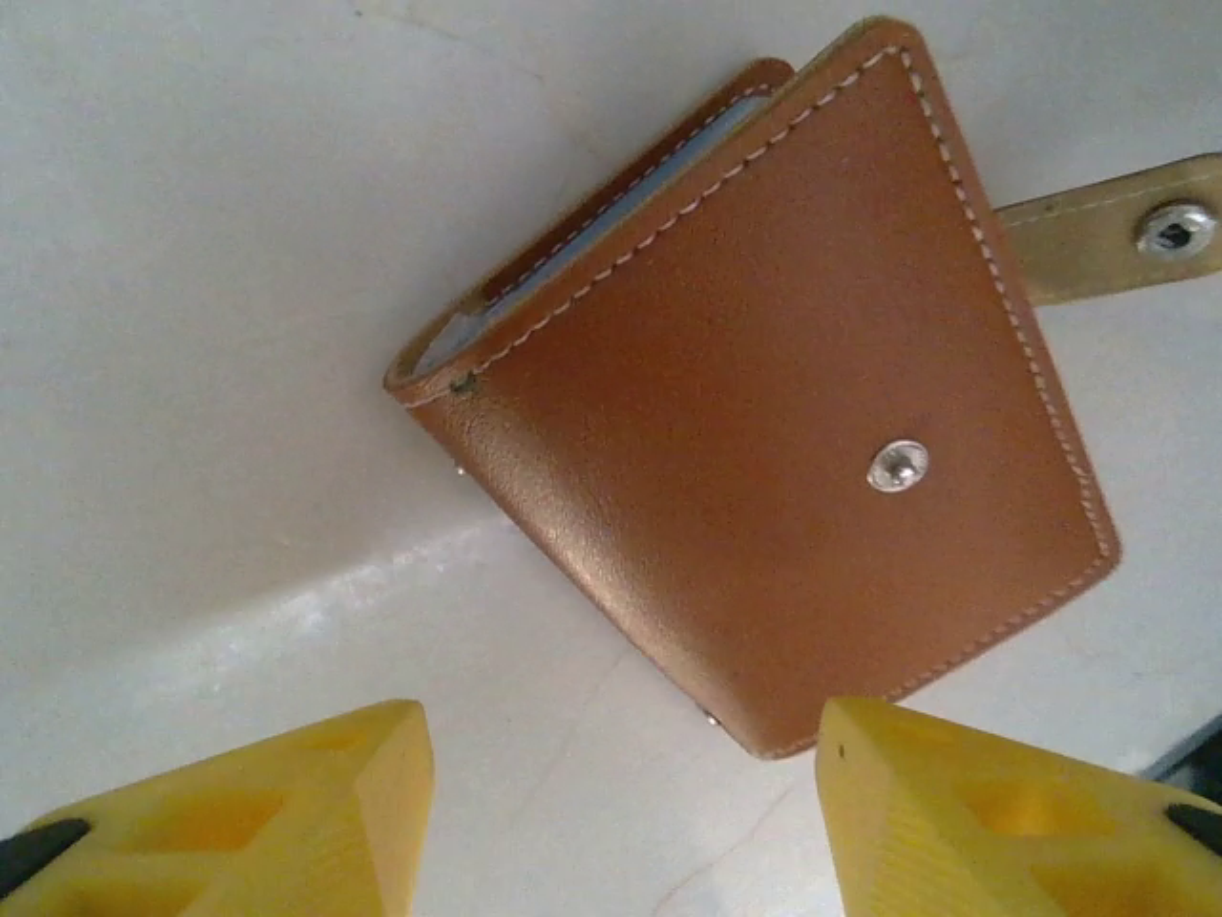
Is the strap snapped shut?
No, the strap is unfastened and sticks out to the side.
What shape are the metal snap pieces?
Round
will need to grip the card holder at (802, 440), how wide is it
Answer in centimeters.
Approx. 7.5 cm
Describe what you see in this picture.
A brown leather wallet or card holder with pale stitching lies on a light, whitish surface. Its snap strap is undone and sticks out to the right. Two yellow gripper fingers reach in from the bottom of the view.
